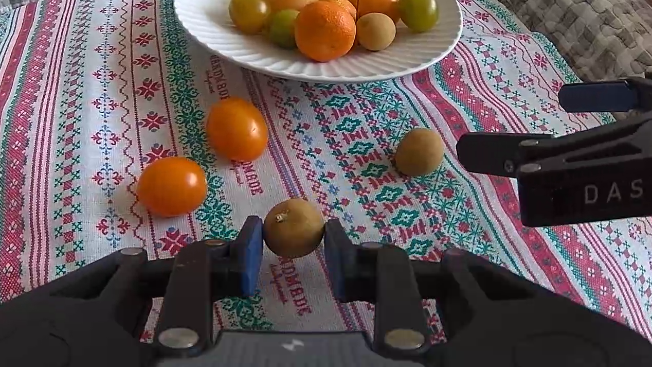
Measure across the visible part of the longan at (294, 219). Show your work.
True span ≈ 2.4 cm
Endpoints: (294, 197), (294, 258)
Apparent span = 258 - 197 = 61 px
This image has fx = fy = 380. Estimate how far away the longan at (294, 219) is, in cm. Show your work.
Depth = focal length * true span / apparent span = 380 * 2.4 / 61 = 15.0 cm
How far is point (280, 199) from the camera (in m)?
0.201
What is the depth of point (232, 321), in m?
0.159
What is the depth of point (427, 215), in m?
0.193
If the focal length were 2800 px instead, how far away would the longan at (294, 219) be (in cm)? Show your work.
Depth = focal length * true span / apparent span = 2800 * 2.4 / 61 = 110.2 cm
